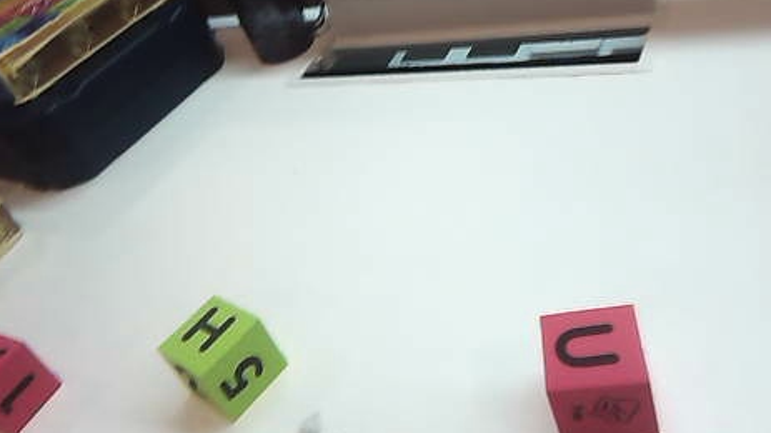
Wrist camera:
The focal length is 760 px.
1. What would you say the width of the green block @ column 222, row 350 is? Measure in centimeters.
6.8
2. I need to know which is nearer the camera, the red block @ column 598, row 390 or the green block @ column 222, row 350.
red block
